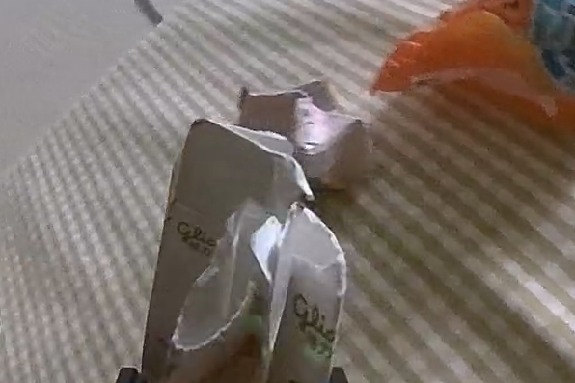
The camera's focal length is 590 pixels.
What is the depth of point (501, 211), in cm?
21.5
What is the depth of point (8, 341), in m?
0.344
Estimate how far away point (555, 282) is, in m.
0.188
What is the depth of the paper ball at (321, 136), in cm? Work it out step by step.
Real span ≈ 5.6 cm
Opposite edges: (268, 92), (364, 172)
Span in pixels = √((364 - 268)² + (172 - 92)²) = 125 px
Distance = focal length · real span / span in pixels = 590 · 5.6 / 125 = 26.4 cm
